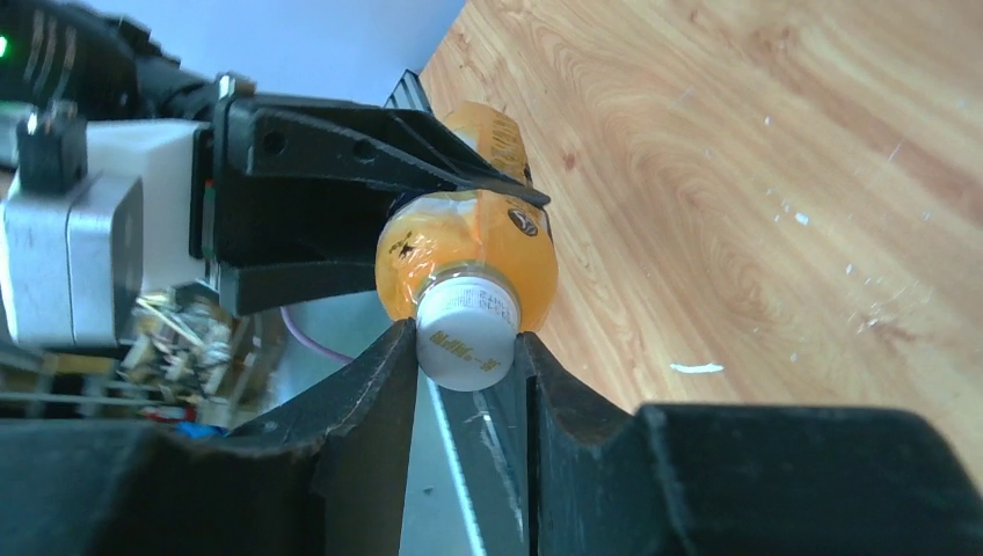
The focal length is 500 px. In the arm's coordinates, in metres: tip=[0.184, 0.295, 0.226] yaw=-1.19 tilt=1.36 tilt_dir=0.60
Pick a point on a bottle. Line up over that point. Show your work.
Bottle: at (465, 255)
Going straight down, the gripper lands at: (466, 335)
Offset right in the picture ≈ 0.003 m
Offset up in the picture ≈ 0.025 m
Picture right, in the arm's axes = (cos(yaw), sin(yaw)) = (cos(-1.19), sin(-1.19)) = (0.372, -0.928)
Picture up, in the arm's axes = (-sin(yaw), cos(yaw)) = (0.928, 0.372)
Move = offset right × picture right + offset up × picture up = 0.003 × (0.372, -0.928) + 0.025 × (0.928, 0.372) = (0.024, 0.007) m
Goal = tip + move = (0.184, 0.295) + (0.024, 0.007) = (0.208, 0.302) m
Distance to move = √(0.024² + 0.007²) = 0.025 m
Lined up to begin with (within 0.02 m)? 0.025 ≥ 0.02, so no
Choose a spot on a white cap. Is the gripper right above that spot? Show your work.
White cap: at (465, 312)
Going straight down, the gripper lands at: (466, 335)
Offset right in the picture ≈ 0.012 m
Offset up in the picture ≈ 0.002 m
Picture right, in the arm's axes = (cos(yaw), sin(yaw)) = (cos(-1.19), sin(-1.19)) = (0.372, -0.928)
Picture up, in the arm's axes = (-sin(yaw), cos(yaw)) = (0.928, 0.372)
Move = offset right × picture right + offset up × picture up = 0.012 × (0.372, -0.928) + 0.002 × (0.928, 0.372) = (0.006, -0.010) m
Goal = tip + move = (0.184, 0.295) + (0.006, -0.010) = (0.190, 0.285) m
Distance to move = √(0.006² + (-0.010)²) = 0.012 m
Lined up (within 0.02 m)? 0.012 < 0.02, so yes
